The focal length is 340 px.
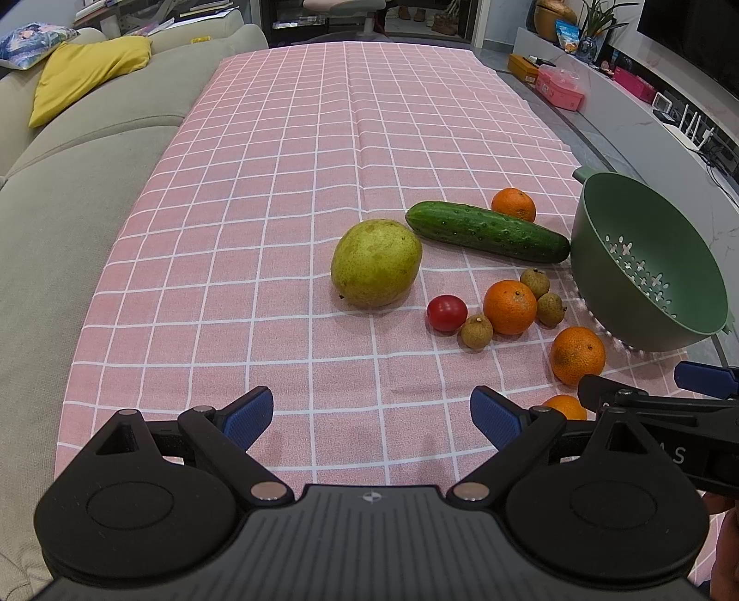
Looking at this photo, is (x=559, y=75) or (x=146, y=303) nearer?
(x=146, y=303)

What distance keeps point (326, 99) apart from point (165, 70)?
0.584 metres

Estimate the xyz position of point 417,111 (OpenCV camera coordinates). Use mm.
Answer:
(72, -304, 467)

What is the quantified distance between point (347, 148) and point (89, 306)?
1.158 ft

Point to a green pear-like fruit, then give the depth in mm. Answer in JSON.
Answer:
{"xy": [375, 263], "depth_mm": 230}

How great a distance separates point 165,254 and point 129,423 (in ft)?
0.913

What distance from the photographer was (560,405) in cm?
19.7

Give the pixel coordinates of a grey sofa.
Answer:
[69, 194]

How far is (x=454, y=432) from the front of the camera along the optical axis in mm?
223

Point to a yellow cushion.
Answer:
[87,74]

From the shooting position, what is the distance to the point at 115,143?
1.472 ft

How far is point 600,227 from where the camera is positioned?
12.63 inches

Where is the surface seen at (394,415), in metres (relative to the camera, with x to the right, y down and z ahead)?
(0.016, 0.073, 0.228)

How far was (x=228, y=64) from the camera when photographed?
0.638 meters

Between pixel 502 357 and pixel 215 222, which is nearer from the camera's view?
pixel 502 357

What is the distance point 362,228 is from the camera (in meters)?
0.243

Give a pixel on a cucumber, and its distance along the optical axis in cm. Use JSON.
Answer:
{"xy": [485, 229], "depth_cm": 28.5}

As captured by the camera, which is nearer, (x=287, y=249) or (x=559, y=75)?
(x=287, y=249)

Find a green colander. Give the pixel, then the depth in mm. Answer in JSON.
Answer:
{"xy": [614, 217], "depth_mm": 312}

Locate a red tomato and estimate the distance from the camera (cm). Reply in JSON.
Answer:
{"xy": [445, 312], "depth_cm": 25.0}

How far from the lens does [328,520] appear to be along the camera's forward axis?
5.2 centimetres

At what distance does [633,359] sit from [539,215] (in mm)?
189

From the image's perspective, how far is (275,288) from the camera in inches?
11.06
